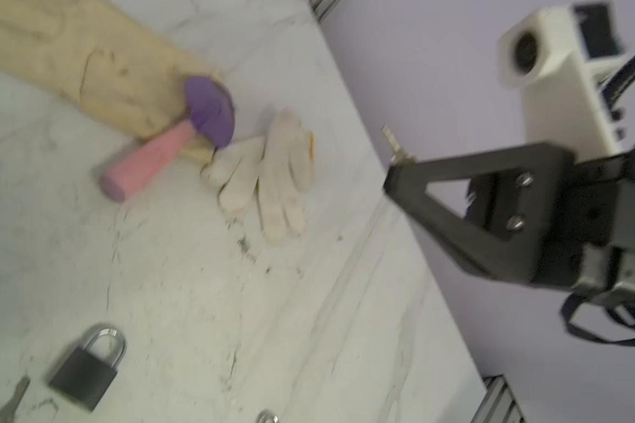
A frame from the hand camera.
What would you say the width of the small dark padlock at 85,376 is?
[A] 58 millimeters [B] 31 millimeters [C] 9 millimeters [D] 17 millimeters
[B] 31 millimeters
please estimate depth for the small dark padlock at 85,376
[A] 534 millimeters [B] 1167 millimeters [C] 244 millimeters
[C] 244 millimeters
